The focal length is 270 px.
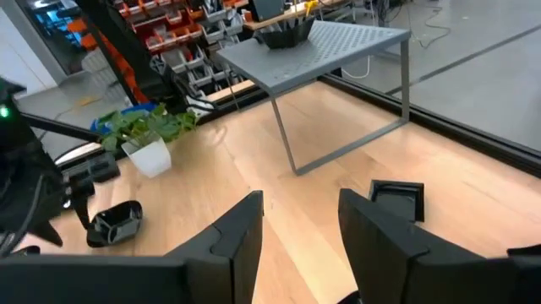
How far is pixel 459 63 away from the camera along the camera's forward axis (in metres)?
2.46

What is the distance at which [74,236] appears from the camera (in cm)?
44.8

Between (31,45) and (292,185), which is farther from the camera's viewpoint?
(31,45)

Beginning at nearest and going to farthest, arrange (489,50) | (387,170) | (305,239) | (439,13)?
(305,239), (387,170), (489,50), (439,13)

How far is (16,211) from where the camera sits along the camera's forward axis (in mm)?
274

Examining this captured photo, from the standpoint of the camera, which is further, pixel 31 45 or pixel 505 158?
pixel 31 45

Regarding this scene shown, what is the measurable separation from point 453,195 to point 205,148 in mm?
445

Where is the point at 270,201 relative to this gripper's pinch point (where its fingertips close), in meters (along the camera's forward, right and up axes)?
(0.296, -0.014, -0.052)

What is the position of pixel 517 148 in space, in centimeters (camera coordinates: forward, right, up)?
(34.8, 31.6, 0.8)

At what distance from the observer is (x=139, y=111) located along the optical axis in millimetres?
483

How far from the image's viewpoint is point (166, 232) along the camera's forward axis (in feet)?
1.32

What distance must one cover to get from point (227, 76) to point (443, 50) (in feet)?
7.24

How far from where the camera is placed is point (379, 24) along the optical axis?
2838mm

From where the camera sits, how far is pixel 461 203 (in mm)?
321

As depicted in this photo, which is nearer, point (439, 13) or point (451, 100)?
point (451, 100)

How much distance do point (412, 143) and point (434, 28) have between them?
3679 millimetres

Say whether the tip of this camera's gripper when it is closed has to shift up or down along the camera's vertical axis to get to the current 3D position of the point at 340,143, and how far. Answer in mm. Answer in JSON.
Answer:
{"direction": "up", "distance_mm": 36}

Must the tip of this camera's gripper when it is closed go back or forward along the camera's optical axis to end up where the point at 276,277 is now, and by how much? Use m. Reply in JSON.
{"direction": "forward", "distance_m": 0.194}

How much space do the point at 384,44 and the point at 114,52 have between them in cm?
248.8

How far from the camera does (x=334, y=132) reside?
0.51 metres

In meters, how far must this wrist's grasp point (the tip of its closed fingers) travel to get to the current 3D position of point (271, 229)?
0.27

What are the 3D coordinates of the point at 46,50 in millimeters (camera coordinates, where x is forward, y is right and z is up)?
(3933, -3288, 1510)

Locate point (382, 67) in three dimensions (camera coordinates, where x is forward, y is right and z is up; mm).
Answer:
(2786, 1129, 890)

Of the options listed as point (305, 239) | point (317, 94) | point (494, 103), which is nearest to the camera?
point (305, 239)

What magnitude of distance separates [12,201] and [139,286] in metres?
0.35

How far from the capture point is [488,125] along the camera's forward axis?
1.71 m
